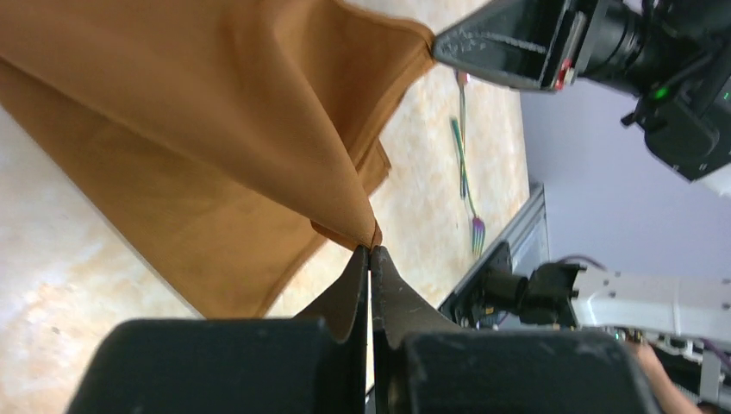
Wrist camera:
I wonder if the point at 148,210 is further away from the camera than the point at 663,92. Nope.
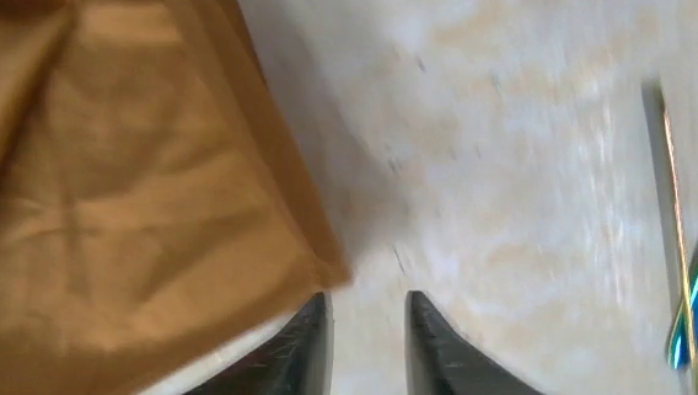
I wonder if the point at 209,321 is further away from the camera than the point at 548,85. Yep.
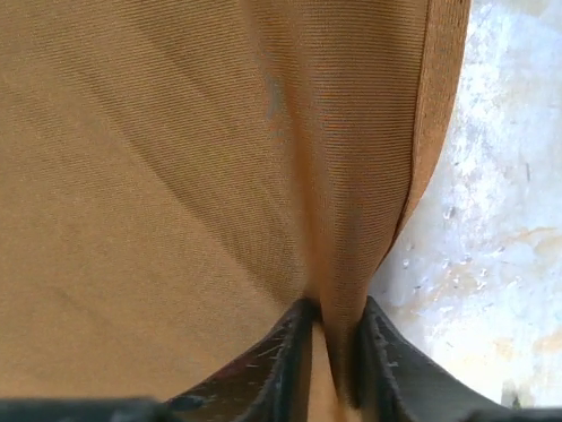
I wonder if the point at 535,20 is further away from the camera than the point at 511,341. Nope.
